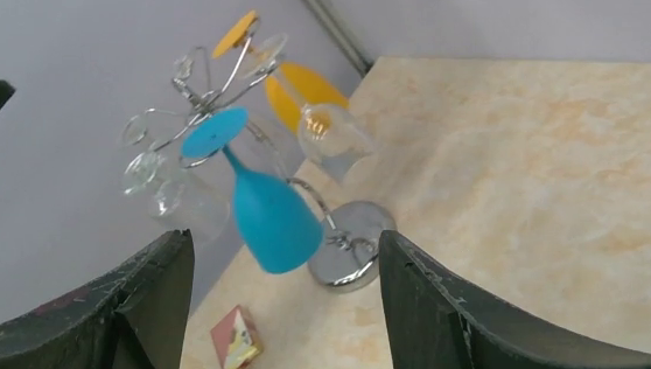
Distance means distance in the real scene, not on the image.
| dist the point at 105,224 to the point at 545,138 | 26.9 in |
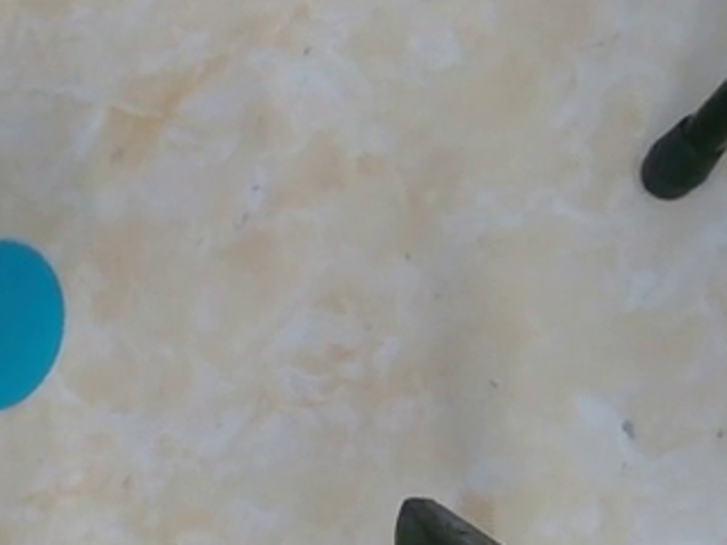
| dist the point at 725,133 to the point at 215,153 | 7.1 in |
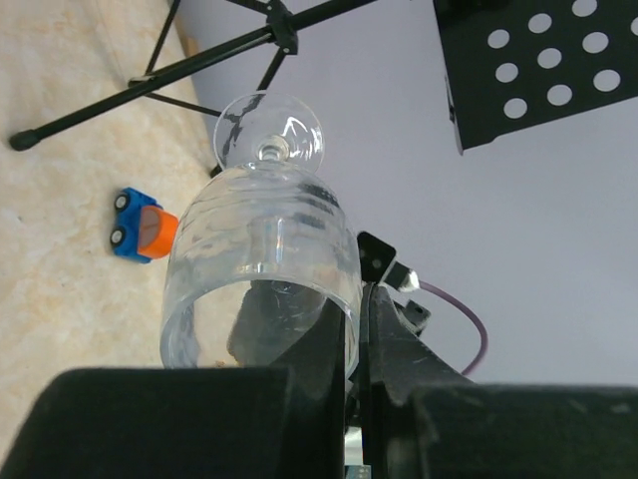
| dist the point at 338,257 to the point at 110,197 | 21.3 in |
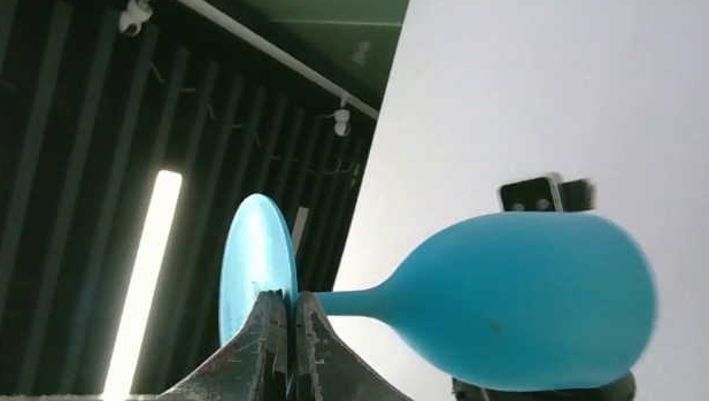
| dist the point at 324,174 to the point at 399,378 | 77.6 in |
